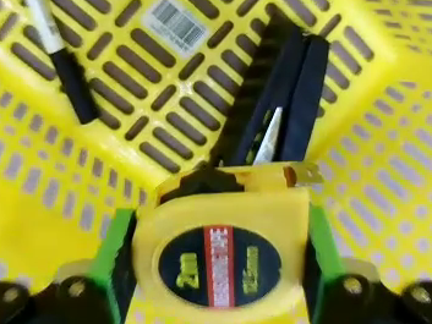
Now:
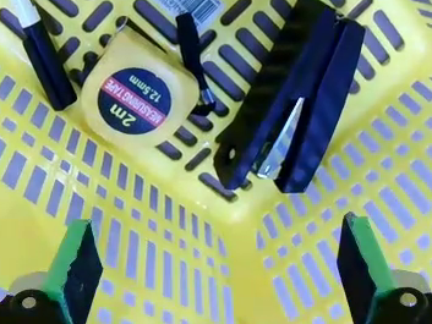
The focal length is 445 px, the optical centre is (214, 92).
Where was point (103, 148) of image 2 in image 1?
[109, 164]
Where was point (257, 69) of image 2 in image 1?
[240, 83]
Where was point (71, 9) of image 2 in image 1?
[76, 40]
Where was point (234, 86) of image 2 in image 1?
[222, 101]
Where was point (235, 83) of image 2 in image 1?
[223, 99]
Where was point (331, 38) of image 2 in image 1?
[305, 52]
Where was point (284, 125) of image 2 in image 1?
[265, 133]
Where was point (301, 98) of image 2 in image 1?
[279, 107]
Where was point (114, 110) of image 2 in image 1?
moved
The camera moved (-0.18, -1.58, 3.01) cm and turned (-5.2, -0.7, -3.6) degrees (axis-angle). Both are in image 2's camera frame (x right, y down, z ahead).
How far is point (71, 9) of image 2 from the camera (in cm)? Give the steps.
In image 1: (76, 40)
Lens distortion: too large to triangulate
Estimated depth ~ 23.4 cm
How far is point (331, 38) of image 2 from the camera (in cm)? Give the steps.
In image 1: (305, 52)
Lens distortion: small
Without the rotation = (305, 52) rotated by (5.2, 0.7, 3.6) degrees = (315, 17)
Disparity in y = 17 - 38 = -21 px
Pixels from centre = 17 - 92 = -75 px
Depth = (focal length * move down - pixels from centre * move ahead) / disparity = (445 * (-1.58) - (-75) * 3.01) / (-21) = (-703.1 - (-225.75)) / (-21) = -477.35 / (-21) = 22.7 cm
